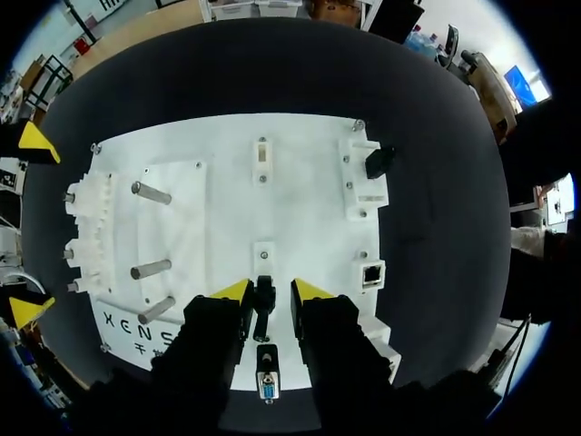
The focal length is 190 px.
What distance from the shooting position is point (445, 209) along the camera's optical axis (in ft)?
0.517

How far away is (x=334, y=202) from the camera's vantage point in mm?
145

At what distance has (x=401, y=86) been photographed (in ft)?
0.574

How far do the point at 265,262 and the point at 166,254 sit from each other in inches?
3.04

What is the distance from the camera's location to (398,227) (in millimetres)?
151

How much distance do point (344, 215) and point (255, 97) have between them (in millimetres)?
134

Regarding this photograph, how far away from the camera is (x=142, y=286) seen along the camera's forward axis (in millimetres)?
123

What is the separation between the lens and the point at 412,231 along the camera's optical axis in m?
0.152

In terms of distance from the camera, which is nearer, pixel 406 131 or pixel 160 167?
pixel 160 167

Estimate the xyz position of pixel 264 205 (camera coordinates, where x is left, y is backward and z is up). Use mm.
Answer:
(11, -142, 5)

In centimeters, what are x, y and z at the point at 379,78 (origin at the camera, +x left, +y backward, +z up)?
(-12.6, -17.3, 16.8)

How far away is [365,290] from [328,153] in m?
0.110

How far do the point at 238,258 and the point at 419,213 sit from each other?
6.84 inches

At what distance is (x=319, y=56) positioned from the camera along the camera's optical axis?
171 millimetres

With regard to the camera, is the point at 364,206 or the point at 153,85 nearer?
the point at 364,206

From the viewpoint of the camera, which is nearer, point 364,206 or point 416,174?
point 364,206

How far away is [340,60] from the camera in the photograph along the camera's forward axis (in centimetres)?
17.3

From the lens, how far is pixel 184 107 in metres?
0.153

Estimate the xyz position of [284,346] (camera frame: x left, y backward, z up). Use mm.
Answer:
(-4, -129, -110)

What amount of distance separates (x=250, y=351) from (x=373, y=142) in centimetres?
19.6

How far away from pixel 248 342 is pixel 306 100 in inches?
8.71
